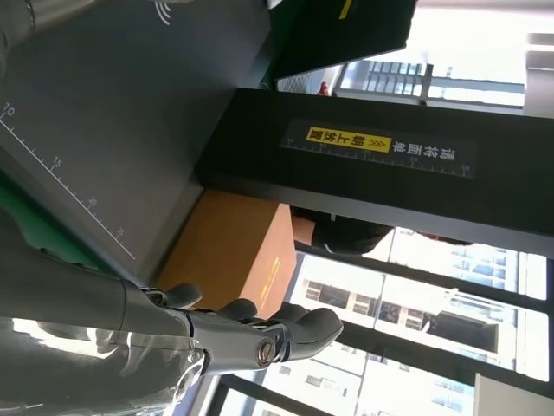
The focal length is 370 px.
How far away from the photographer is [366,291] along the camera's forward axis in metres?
3.01

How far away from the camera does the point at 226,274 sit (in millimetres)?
453

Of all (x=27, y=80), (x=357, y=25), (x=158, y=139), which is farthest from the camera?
(x=357, y=25)

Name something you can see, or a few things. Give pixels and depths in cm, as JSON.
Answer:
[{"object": "box", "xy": [231, 247], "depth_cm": 47.1}]

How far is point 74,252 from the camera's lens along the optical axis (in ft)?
1.09

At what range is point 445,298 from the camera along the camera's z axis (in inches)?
112.60

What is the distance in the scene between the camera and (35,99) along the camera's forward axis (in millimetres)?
235

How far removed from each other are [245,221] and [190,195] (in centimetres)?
8.1

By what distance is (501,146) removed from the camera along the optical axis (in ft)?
1.30

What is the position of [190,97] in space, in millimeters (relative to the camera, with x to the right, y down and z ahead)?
(-96, -122, 404)

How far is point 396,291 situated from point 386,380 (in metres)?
0.68

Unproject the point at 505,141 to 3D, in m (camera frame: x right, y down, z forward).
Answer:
(0.229, -0.067, 0.398)

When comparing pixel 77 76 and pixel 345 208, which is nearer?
pixel 77 76

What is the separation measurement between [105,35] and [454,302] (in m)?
3.03

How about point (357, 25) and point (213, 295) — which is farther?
point (357, 25)

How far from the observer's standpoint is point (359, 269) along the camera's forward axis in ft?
10.20

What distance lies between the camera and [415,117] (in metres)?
0.43

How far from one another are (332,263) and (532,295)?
1.38 meters
